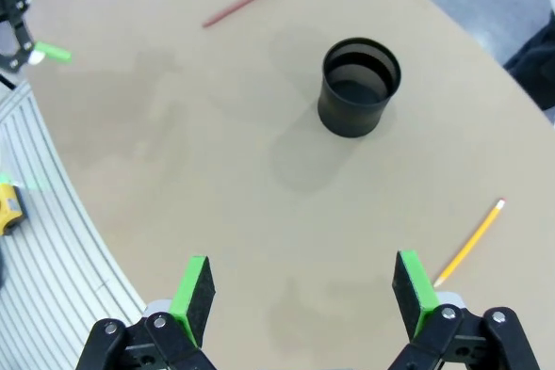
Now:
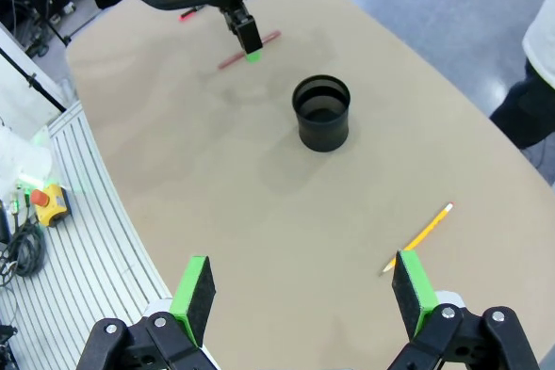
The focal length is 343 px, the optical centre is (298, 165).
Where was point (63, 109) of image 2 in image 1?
[12, 86]
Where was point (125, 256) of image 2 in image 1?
[97, 269]
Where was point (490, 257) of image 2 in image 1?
[539, 259]
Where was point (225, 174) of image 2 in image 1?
[223, 169]
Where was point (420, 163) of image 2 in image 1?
[466, 151]
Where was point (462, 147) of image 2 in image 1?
[508, 131]
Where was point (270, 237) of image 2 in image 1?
[291, 253]
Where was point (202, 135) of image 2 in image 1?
[187, 116]
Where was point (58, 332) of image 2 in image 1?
[32, 359]
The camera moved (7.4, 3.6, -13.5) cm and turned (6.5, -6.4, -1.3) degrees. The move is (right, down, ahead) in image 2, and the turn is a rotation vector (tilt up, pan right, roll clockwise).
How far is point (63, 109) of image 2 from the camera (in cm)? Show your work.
Same point in image 1: (12, 86)
Lens distortion: too large to triangulate
Depth by eye: about 105.5 cm
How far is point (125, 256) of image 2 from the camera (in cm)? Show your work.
Same point in image 1: (97, 269)
Lens distortion: too large to triangulate
Depth by eye: about 65.6 cm
